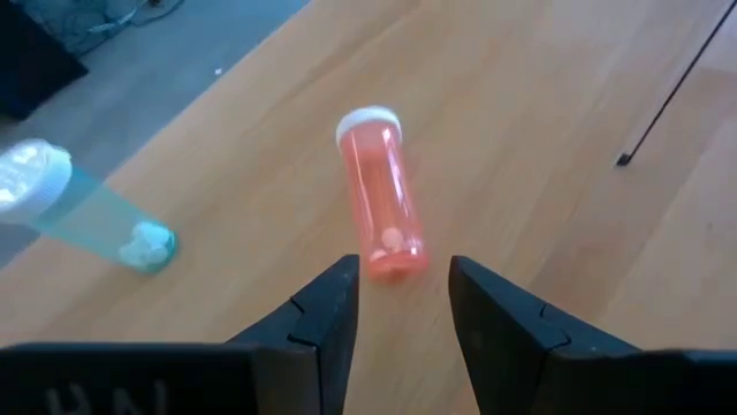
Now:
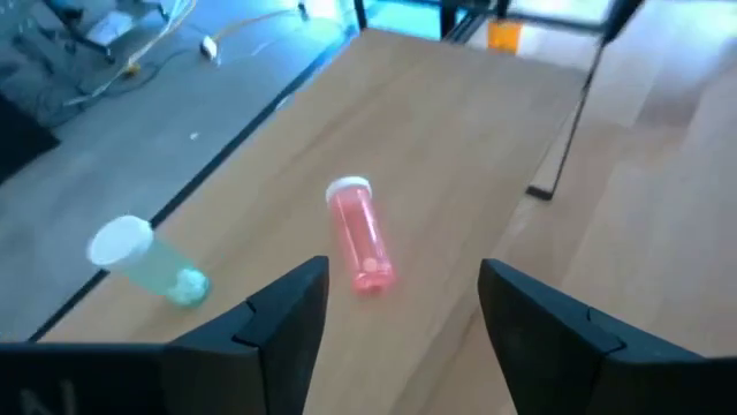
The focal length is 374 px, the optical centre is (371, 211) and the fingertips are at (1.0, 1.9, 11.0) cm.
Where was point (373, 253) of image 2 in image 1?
[397, 222]
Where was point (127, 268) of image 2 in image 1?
[33, 220]
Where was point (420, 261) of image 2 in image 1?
[463, 236]
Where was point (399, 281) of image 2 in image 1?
[430, 265]
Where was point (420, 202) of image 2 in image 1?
[467, 152]
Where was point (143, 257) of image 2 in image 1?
[56, 206]
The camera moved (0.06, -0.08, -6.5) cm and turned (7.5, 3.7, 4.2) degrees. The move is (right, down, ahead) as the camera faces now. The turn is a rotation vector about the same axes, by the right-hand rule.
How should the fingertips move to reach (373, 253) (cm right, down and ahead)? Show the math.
Same point in image 1: (397, 222)
Lens distortion: small
Corrected for the turn = (397, 222) rotated by (-7.5, -3.7, -4.2) degrees = (376, 270)
Disparity in y = 270 - 253 = 17 px
Pixels from centre = 270 - 211 = 59 px
Depth = (focal length * move down - pixels from centre * move ahead) / disparity = (374 * (-0.08) - 59 * (-6.5)) / 17 = (-29.92 - (-383.5)) / 17 = 353.58 / 17 = 20.8 cm
Right of the camera = (x - centre x) * depth / focal length = (373 - 371) * 20.8 / 374 = 0.1 cm
Down from the camera = (y - centre y) * depth / focal length = (253 - 211) * 20.8 / 374 = 2.3 cm
Offset = (right, down, depth) - fingertips = (0.1, 2.3, 20.8) - (1.0, 1.9, 11.0) = (-0.9, 0.4, 9.8) cm
Between the fingers? no
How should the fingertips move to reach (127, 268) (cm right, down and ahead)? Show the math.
Same point in image 1: (33, 220)
Lens distortion: small
Corrected for the turn = (33, 220) rotated by (-7.5, -3.7, -4.2) degrees = (-16, 300)
Disparity in x = -16 - 127 = -143 px
Pixels from centre = -16 - 371 = -387 px
Depth = (focal length * move right - pixels from centre * move ahead) / disparity = (374 * 0.06 - (-387) * (-6.5)) / (-143) = (22.44 - 2515.5) / (-143) = -2493.06 / (-143) = 17.4 cm
Right of the camera ≈ -11.5 cm
Down from the camera ≈ 2.7 cm
Offset = (right, down, depth) - fingertips = (-11.5, 2.7, 17.4) - (1.0, 1.9, 11.0) = (-12.5, 0.8, 6.4) cm
Between the fingers? no
